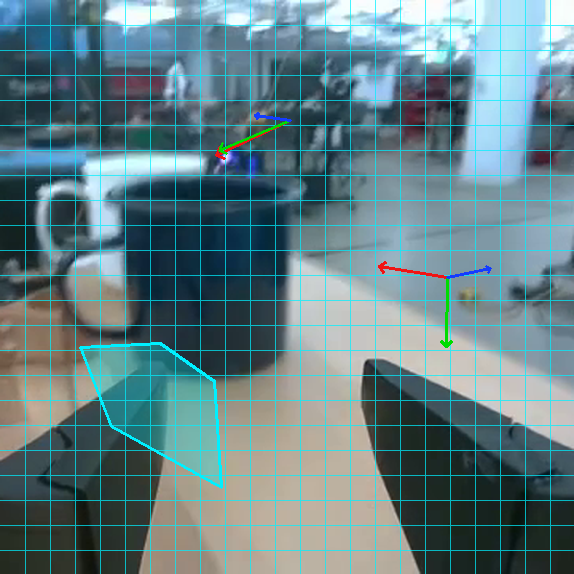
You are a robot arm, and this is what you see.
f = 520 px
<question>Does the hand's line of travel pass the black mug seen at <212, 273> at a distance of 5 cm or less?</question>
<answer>yes</answer>
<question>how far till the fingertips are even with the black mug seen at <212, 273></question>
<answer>approx. 13.2 cm</answer>
